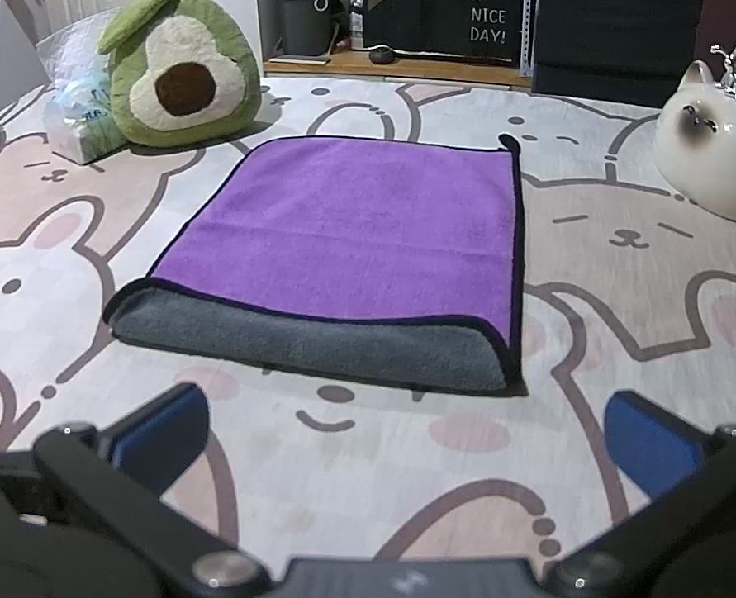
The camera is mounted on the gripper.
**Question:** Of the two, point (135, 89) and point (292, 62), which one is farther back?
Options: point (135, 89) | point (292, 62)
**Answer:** point (292, 62)

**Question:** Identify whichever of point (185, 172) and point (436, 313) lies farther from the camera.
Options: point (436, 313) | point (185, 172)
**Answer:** point (185, 172)

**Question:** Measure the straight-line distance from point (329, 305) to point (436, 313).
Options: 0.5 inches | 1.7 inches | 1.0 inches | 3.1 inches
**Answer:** 3.1 inches

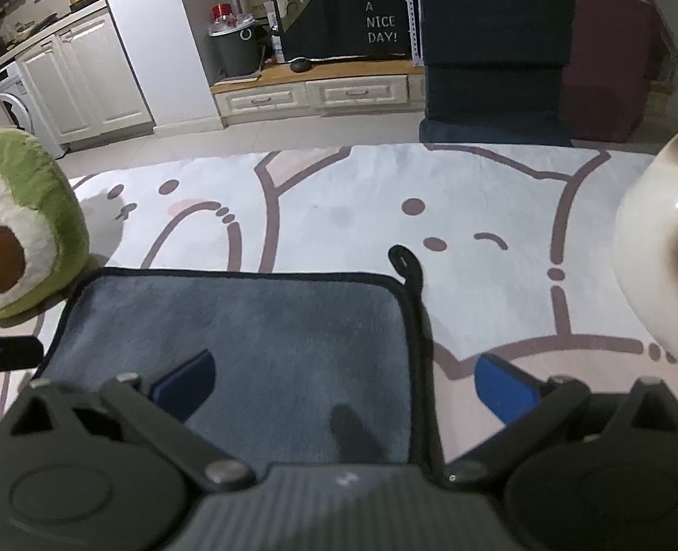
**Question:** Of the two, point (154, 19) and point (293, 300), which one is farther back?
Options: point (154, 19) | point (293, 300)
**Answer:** point (154, 19)

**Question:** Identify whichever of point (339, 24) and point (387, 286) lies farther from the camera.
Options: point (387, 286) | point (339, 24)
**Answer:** point (339, 24)

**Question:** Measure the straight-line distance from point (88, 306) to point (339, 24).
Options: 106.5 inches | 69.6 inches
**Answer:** 69.6 inches

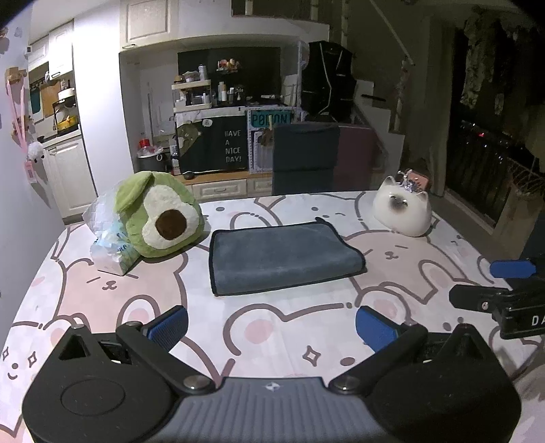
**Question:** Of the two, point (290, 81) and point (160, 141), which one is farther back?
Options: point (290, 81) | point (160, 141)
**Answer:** point (160, 141)

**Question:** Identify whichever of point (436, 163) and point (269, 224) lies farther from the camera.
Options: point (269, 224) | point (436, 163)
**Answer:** point (436, 163)

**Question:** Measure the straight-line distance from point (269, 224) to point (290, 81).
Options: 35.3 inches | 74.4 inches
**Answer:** 74.4 inches

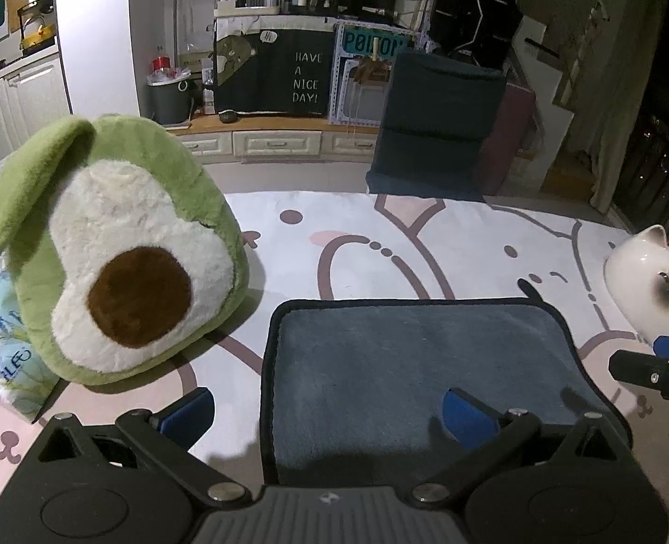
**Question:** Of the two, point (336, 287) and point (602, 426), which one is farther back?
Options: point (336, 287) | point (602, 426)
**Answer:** point (336, 287)

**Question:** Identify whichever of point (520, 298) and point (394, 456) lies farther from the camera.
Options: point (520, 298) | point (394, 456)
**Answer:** point (520, 298)

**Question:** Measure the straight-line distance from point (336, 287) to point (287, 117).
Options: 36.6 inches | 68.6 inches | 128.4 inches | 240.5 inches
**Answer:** 68.6 inches

